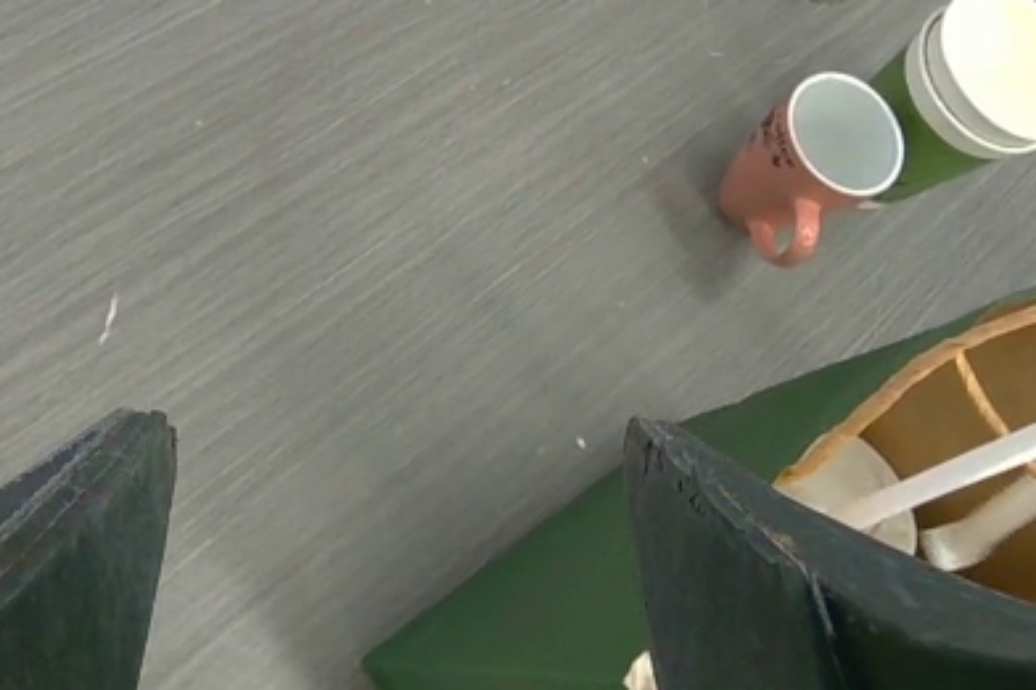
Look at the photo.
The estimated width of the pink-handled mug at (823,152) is 6.1 centimetres.
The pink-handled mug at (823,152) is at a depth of 54.2 centimetres.
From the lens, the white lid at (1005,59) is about 52.4 centimetres away.
